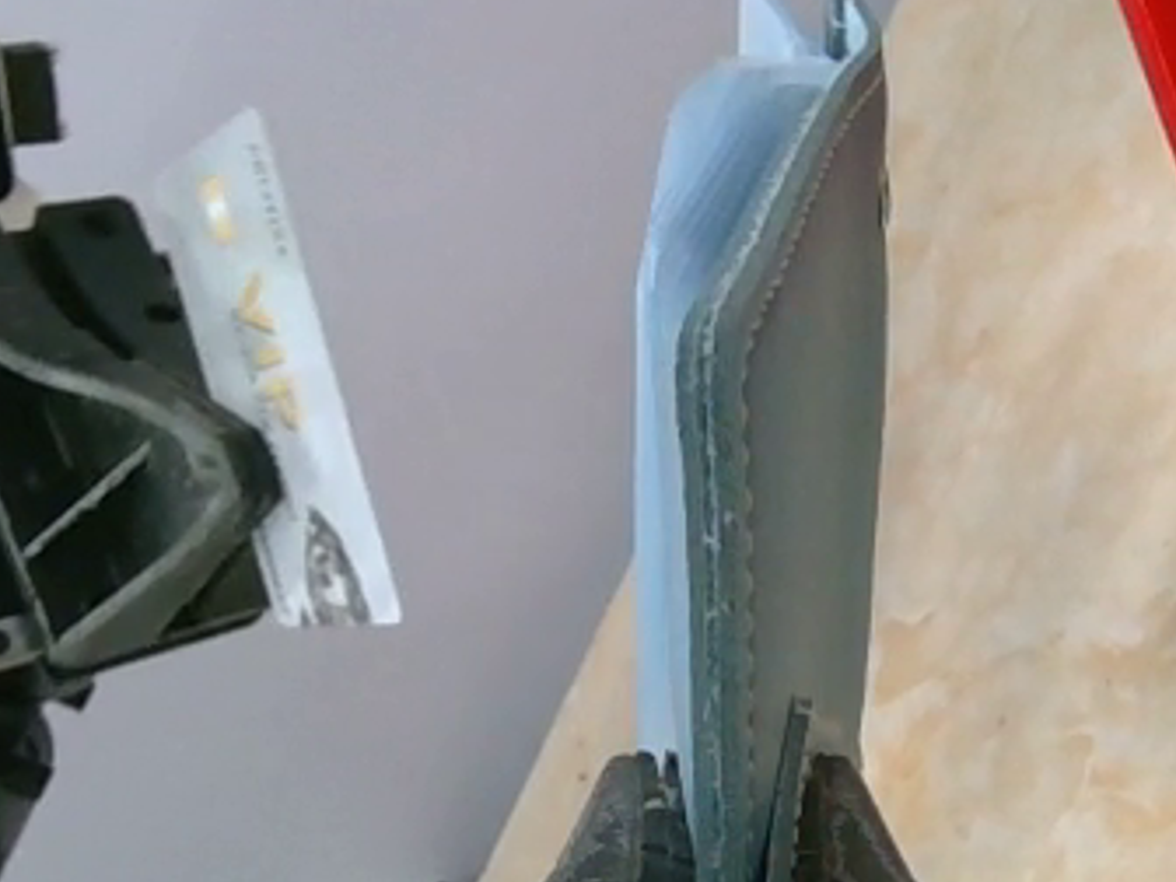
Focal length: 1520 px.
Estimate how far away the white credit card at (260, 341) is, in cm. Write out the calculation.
Physical span ≈ 8.6 cm
Edges: (200, 149), (348, 623)
Apparent span = √((348 − 200)² + (623 − 149)²) = 497 px
Depth = focal length × physical span ÷ apparent span = 1520 × 8.6 ÷ 497 = 26.3 cm
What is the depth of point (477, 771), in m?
0.82
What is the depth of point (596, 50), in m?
0.75
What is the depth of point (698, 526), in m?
0.11
